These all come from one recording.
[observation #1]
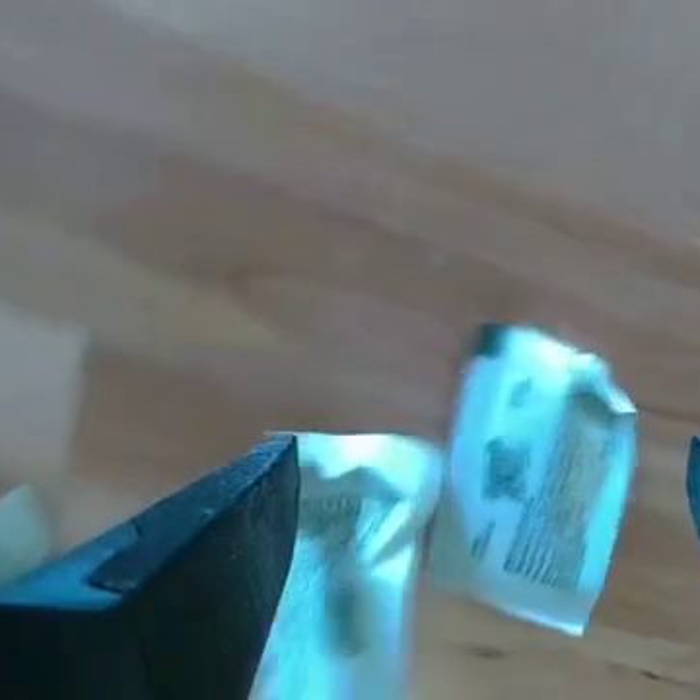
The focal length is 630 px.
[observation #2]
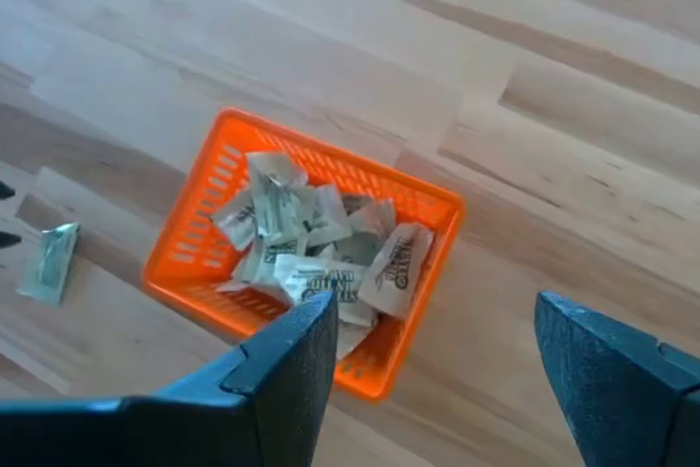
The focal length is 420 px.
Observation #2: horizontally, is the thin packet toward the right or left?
Left

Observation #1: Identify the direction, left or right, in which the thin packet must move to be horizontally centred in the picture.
Left

